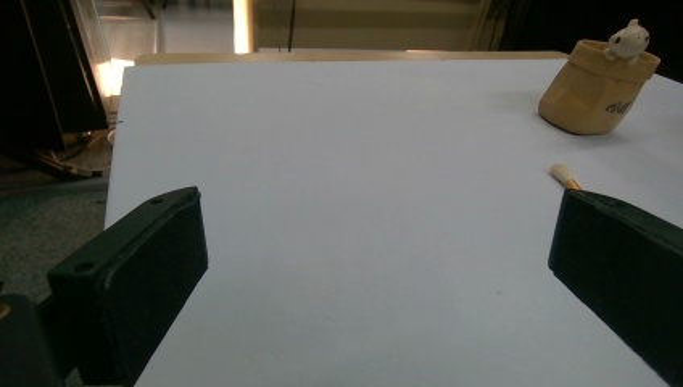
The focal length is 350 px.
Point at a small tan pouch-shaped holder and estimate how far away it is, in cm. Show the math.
Location: (591, 92)
Edge pixels: (566, 65), (630, 107)
Size in the image = sqrt((630 - 566)^2 + (107 - 65)^2) = 77 px
Physical size: about 7.4 cm
Distance = focal length * physical size / size in the image = 350 * 7.4 / 77 = 33.6 cm
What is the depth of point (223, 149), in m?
0.260
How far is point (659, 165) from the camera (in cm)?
32.9
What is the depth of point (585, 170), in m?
0.303
